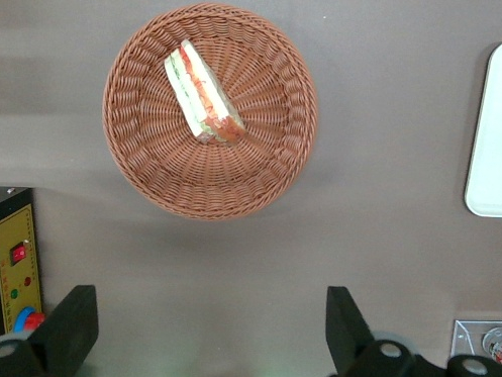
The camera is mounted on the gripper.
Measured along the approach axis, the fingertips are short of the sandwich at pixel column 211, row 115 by 31.1 cm.
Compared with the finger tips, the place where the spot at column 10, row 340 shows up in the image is lower.
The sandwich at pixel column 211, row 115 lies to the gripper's left.
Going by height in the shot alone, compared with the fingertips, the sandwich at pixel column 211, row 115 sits higher.
